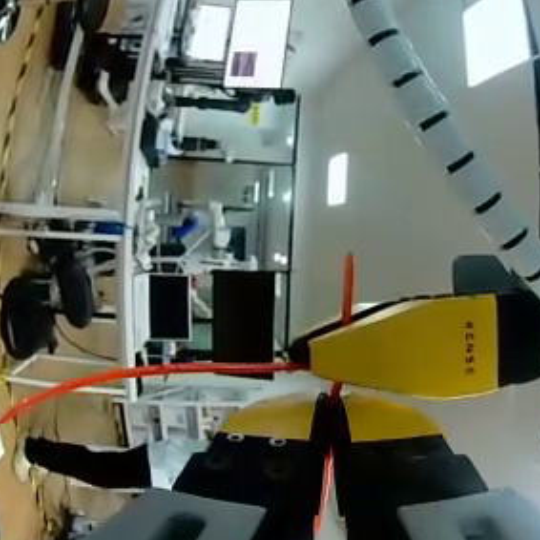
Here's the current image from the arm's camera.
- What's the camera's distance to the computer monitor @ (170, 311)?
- 194.8cm
